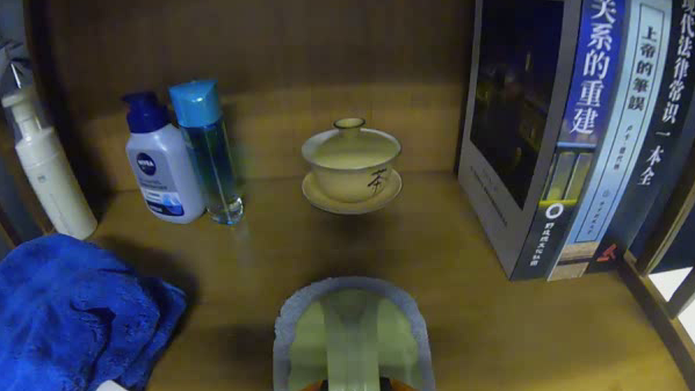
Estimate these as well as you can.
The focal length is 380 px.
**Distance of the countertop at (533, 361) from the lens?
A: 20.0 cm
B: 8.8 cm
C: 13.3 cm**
A

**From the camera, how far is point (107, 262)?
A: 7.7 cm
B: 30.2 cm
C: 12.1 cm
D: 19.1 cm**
D

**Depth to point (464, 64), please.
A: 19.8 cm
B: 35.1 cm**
B

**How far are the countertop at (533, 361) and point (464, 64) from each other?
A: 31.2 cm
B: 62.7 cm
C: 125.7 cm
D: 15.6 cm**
A

